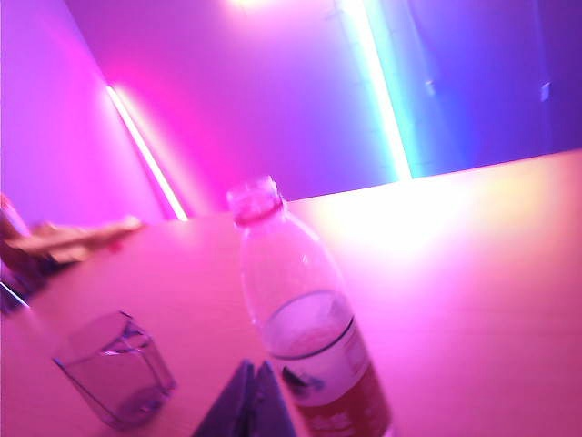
**Question:** Give me the depth of the spot at x=234, y=146.
Options: 2.3 ft | 7.7 ft | 1.2 ft | 4.2 ft
**Answer:** 7.7 ft

**Question:** Straight-line distance, the spot at x=46, y=165 to the bottle located at x=309, y=337?
Options: 10.7 ft | 7.5 ft
**Answer:** 7.5 ft

**Question:** How much distance separates the camera from the mug located at x=114, y=377?
Options: 0.6 ft | 1.3 ft
**Answer:** 1.3 ft

**Question:** Estimate depth: the bottle located at x=309, y=337.
Options: 2.9 ft | 0.4 ft | 1.5 ft | 0.8 ft
**Answer:** 0.8 ft

**Question:** How far is the spot at x=46, y=165 from me, looking through this camera?
Options: 3.6 ft | 6.9 ft
**Answer:** 6.9 ft

**Question:** Let me know the depth of the spot at x=166, y=13.
Options: 19.5 ft | 32.6 ft | 11.6 ft | 6.9 ft
**Answer:** 6.9 ft

**Question:** Please give distance of the mug located at x=114, y=377 from the spot at x=544, y=145.
Options: 5.9 ft | 8.7 ft
**Answer:** 5.9 ft

**Question:** what depth is the spot at x=236, y=30 at
Options: 3.9 ft | 6.6 ft | 11.2 ft | 2.3 ft
**Answer:** 6.6 ft

